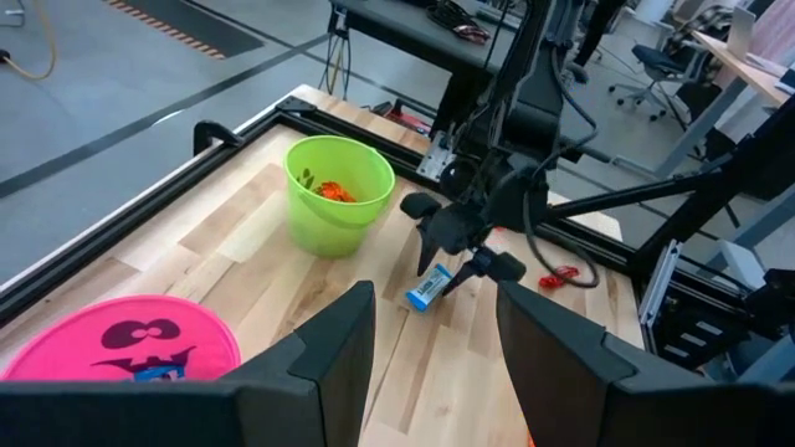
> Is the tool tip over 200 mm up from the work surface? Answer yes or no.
yes
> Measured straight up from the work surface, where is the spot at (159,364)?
29 mm
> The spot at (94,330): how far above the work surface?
95 mm
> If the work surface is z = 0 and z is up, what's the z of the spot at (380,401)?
0 mm
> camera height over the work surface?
433 mm
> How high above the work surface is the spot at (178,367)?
31 mm
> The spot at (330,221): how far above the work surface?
79 mm
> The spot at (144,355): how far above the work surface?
45 mm
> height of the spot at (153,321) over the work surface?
91 mm
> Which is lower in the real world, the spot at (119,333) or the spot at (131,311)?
the spot at (119,333)
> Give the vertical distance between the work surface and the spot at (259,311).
0 mm
